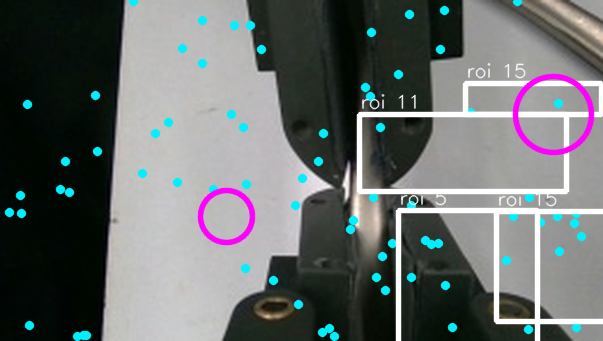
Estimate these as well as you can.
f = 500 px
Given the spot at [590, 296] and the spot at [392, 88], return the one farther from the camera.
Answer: the spot at [590, 296]
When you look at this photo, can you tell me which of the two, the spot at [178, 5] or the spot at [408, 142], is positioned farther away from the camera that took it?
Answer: the spot at [178, 5]
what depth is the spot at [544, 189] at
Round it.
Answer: 0.14 metres
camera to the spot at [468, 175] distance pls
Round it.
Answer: 0.15 metres
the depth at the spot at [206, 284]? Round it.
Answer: 0.14 metres
